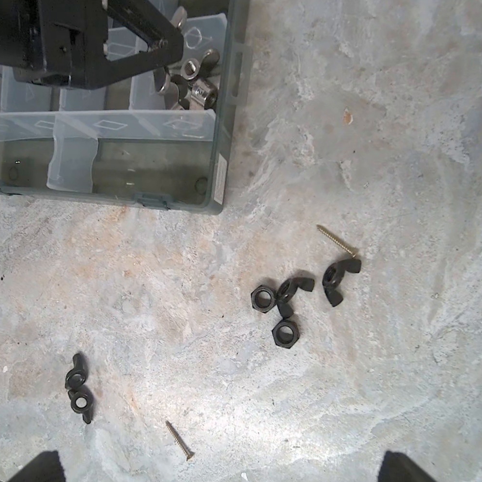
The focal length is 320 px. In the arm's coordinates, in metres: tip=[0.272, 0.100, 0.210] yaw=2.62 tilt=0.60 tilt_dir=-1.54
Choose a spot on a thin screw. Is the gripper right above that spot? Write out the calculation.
Thin screw: pixel (172, 429)
Spot straight below the gripper: (292, 356)
Gap right in the picture ≈ -0.117 m
Gap up in the picture ≈ -0.073 m
Picture right, in the arm's axes = (cos(yaw), sin(yaw)) = (cos(2.62), sin(2.62)) = (-0.867, 0.498)
Picture up, in the arm's axes = (-sin(yaw), cos(yaw)) = (-0.498, -0.867)
Move = gap right × picture right + gap up × picture up = -0.117 × (-0.867, 0.498) + (-0.073) × (-0.498, -0.867) = (0.138, 0.005) m
Target = tip + move = (0.272, 0.100) + (0.138, 0.005) = (0.410, 0.105) m
Distance to move = √(0.138² + 0.005²) = 0.138 m
Lined up (within 0.02 m)? 0.138 ≥ 0.02, so no
